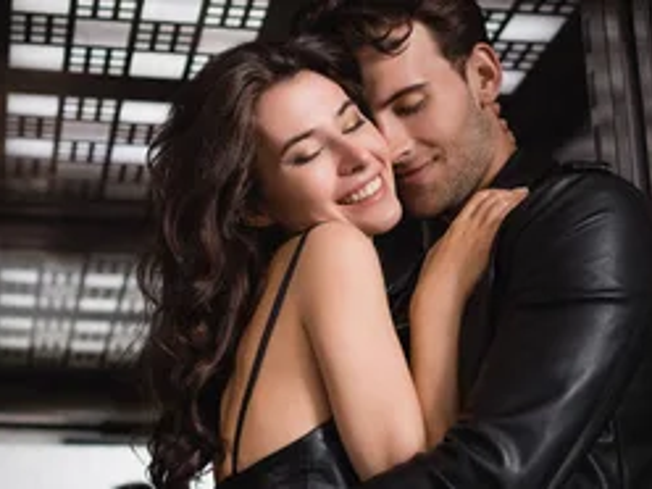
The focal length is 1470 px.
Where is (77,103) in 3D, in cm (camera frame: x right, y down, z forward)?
(-49, -28, 289)

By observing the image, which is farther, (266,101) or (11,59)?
(11,59)

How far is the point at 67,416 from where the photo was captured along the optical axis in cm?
412

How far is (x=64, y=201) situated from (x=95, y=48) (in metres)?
1.01

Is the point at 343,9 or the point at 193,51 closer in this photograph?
the point at 343,9

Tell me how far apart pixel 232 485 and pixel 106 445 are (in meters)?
2.49

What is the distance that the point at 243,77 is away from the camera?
1560 mm

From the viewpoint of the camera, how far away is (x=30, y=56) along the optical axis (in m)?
2.55

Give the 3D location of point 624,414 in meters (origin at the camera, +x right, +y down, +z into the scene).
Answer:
(0.29, 0.17, 1.48)

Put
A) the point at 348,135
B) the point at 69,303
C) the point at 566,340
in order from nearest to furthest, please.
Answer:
1. the point at 566,340
2. the point at 348,135
3. the point at 69,303

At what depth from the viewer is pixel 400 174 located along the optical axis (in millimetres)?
1800

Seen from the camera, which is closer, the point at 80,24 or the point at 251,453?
the point at 251,453

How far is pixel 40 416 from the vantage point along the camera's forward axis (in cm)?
411

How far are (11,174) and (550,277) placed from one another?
2.11 meters

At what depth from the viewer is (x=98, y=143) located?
3164 mm

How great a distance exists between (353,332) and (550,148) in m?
0.86

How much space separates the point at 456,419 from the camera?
1.38 metres

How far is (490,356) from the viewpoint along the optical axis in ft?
4.41

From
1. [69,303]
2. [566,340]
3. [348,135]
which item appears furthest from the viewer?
[69,303]

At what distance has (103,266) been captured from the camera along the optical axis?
4183 mm

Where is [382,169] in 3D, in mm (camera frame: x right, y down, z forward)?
(59, -79, 1559)

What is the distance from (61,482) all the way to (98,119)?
34.3 inches

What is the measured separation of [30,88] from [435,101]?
1.17 m
